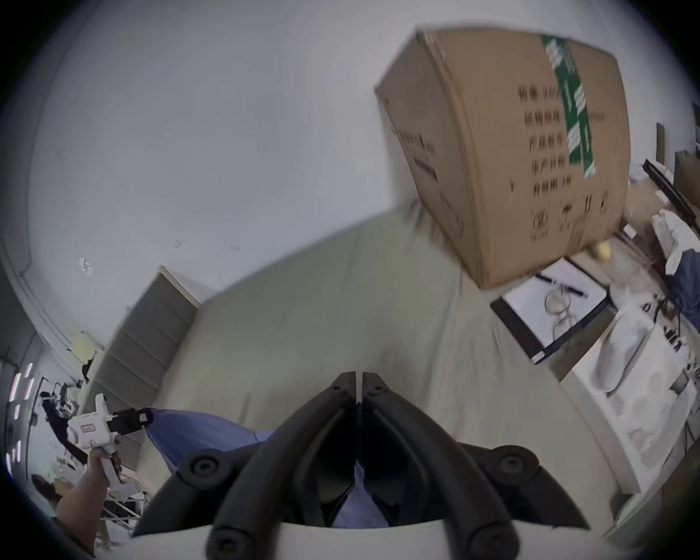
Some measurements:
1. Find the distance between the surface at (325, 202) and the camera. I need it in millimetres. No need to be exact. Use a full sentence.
The surface at (325, 202) is at a depth of 933 mm.
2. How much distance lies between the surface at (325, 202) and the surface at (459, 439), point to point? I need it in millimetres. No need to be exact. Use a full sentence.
Measured point to point, the surface at (325, 202) and the surface at (459, 439) are 944 mm apart.
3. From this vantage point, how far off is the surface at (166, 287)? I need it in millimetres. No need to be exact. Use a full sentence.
The distance from the camera to the surface at (166, 287) is 1085 mm.
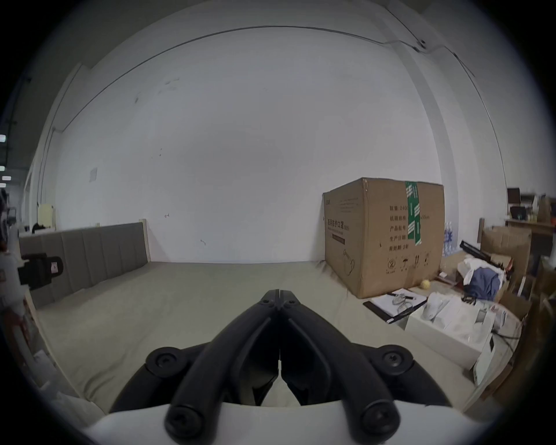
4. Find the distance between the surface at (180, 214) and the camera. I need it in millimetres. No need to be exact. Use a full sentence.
The surface at (180, 214) is at a depth of 1183 mm.
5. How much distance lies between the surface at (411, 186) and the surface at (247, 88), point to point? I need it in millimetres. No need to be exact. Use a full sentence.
Measured point to point, the surface at (411, 186) and the surface at (247, 88) are 1444 mm apart.
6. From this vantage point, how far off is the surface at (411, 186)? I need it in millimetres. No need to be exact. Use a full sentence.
The distance from the camera to the surface at (411, 186) is 561 mm.
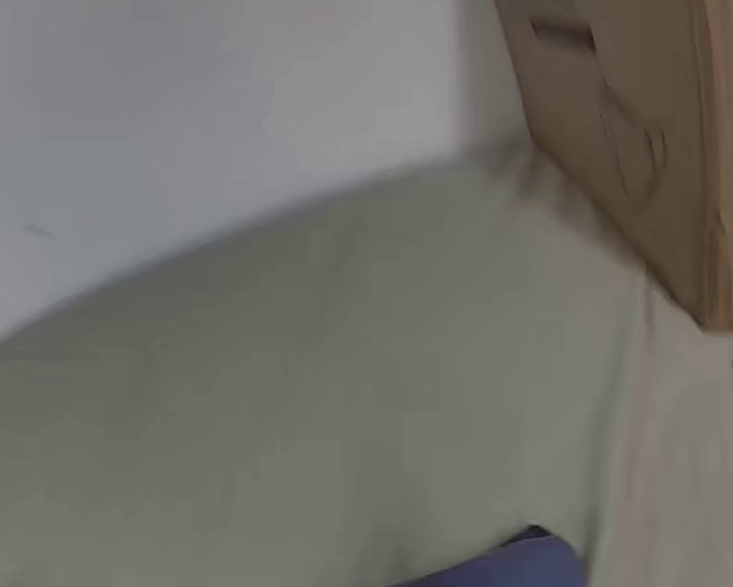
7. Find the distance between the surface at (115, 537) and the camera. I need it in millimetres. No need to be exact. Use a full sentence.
The surface at (115, 537) is at a depth of 377 mm.
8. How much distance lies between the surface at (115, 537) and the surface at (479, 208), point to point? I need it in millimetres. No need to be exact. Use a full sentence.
Measured point to point, the surface at (115, 537) and the surface at (479, 208) are 553 mm apart.
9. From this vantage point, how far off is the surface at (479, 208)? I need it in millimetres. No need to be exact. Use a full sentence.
The distance from the camera to the surface at (479, 208) is 675 mm.
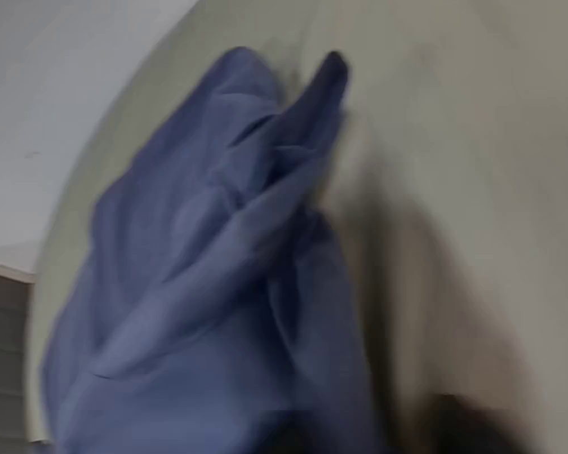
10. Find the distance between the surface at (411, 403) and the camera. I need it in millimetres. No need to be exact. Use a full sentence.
The surface at (411, 403) is at a depth of 90 mm.
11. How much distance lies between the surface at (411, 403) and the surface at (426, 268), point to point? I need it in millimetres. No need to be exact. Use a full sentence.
Measured point to point, the surface at (411, 403) and the surface at (426, 268) are 48 mm apart.
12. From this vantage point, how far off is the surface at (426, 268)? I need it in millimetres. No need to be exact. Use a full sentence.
The distance from the camera to the surface at (426, 268) is 103 mm.
